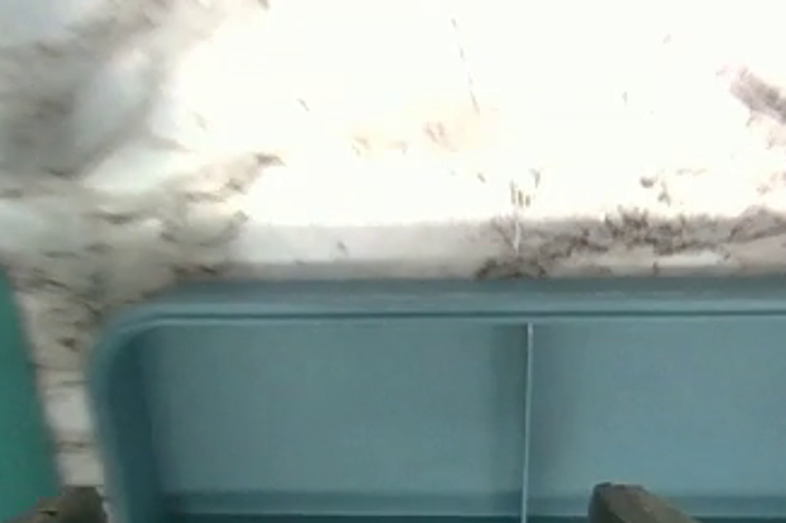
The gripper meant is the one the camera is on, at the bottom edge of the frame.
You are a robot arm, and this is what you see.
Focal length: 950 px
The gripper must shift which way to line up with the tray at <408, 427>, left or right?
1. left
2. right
2. right
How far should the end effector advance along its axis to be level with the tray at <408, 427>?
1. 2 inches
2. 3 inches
2. 3 inches
